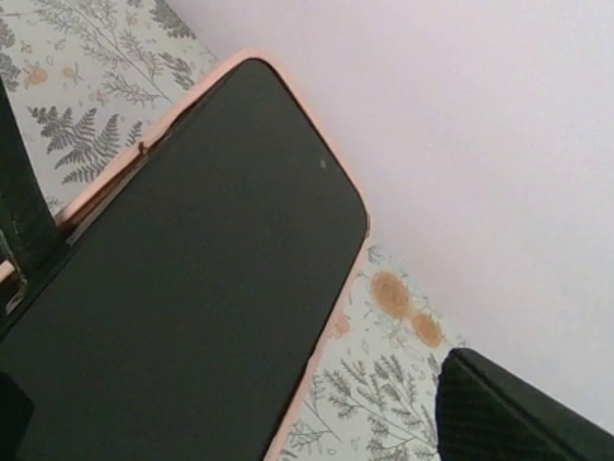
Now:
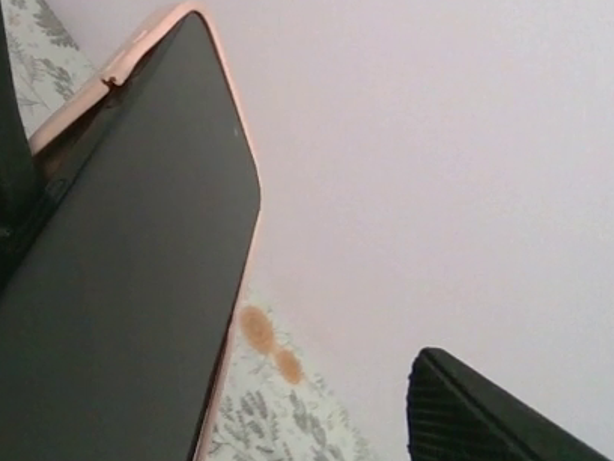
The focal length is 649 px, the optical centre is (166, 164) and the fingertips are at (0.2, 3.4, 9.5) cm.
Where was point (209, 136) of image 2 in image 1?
[284, 172]
